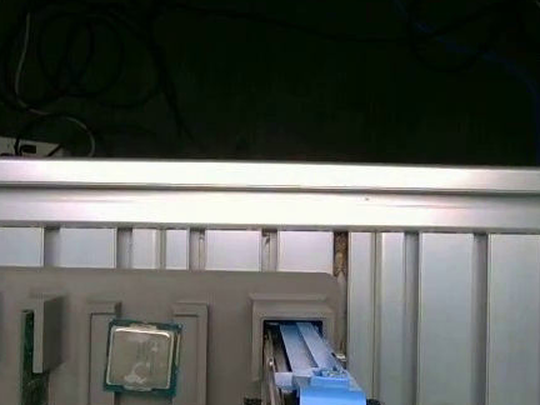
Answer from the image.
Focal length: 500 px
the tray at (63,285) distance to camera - 259 mm.
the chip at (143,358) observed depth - 247 mm.
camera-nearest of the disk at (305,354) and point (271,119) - The disk at (305,354).
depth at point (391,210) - 275 mm.
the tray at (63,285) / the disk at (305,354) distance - 147 mm.
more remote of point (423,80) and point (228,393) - Point (423,80).
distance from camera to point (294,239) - 273 mm.
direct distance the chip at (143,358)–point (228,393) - 49 mm.
